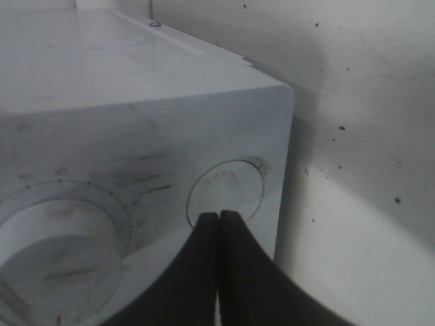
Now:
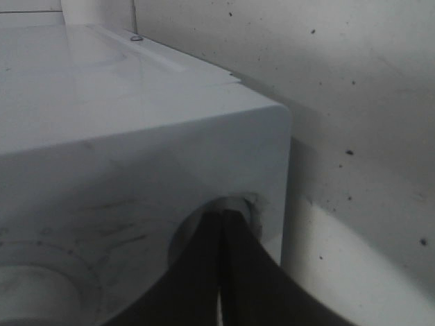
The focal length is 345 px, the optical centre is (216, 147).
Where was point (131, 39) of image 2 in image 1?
[150, 24]
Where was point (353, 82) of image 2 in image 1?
[347, 69]
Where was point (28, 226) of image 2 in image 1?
[82, 168]
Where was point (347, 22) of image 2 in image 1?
[345, 17]
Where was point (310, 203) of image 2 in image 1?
[306, 173]
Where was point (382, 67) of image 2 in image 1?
[371, 56]
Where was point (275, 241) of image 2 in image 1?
[274, 203]
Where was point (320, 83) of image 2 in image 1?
[320, 69]
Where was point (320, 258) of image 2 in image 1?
[313, 221]
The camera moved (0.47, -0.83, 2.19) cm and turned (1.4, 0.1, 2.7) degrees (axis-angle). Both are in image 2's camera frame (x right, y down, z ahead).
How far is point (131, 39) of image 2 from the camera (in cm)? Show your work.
Same point in image 1: (150, 24)
Lens distortion: small
Corrected for the turn = (150, 24) rotated by (-1.4, -0.1, -2.7) degrees = (144, 37)
Parallax in x = 144 − 131 = 13 px
Pixels from centre = 144 − 216 = -72 px
Depth = (focal length × move right − pixels from centre × move ahead) ÷ parallax = (345 × 0.47 − (-72) × 2.19) ÷ 13 = (162.15 − (-157.68)) ÷ 13 = 319.83 ÷ 13 = 24.6 cm
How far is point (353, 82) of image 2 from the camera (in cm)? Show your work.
Same point in image 1: (347, 69)
Lens distortion: small
Corrected for the turn = (347, 69) rotated by (-1.4, -0.1, -2.7) degrees = (342, 72)
Parallax in x = 342 − 353 = -11 px
Pixels from centre = 342 − 216 = 126 px
Depth = (focal length × move right − pixels from centre × move ahead) ÷ parallax = (345 × 0.47 − 126 × 2.19) ÷ (-11) = (162.15 − 275.94) ÷ (-11) = -113.79 ÷ (-11) = 10.3 cm
